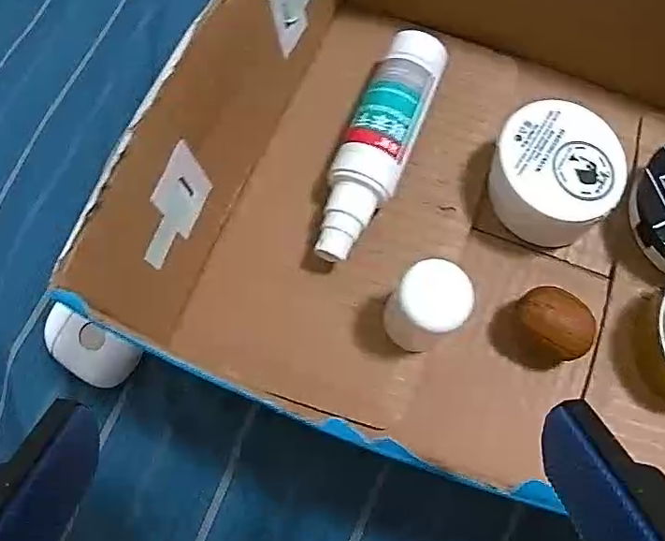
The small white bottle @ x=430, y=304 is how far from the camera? 0.232m
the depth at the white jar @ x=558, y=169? 0.259m
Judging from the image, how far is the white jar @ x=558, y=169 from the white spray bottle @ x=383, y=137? 0.087m
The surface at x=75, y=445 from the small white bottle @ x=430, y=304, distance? 0.162m
